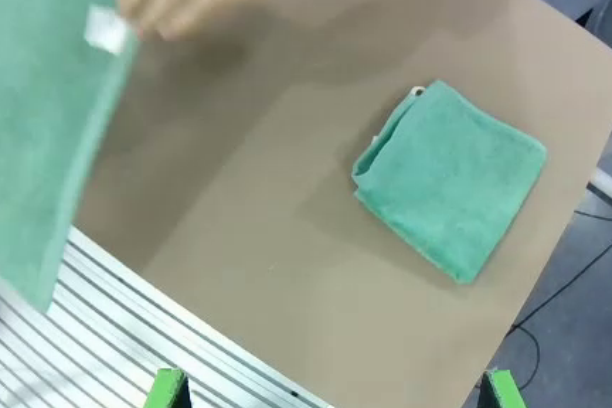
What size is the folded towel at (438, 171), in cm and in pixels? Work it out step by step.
True size ~ 18.0 cm
Endpoints: (380, 133), (512, 221)
Apparent size = sqrt((512 - 380)**2 + (221 - 133)**2) = 159 px
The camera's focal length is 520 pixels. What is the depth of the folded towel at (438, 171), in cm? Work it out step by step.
Depth = focal length * true size / apparent size = 520 * 18.0 / 159 = 58.9 cm
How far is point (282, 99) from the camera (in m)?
0.61
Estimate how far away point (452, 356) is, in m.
0.57
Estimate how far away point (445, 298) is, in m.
0.58
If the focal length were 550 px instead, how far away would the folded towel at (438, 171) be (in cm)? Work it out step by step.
Depth = focal length * true size / apparent size = 550 * 18.0 / 159 = 62.3 cm
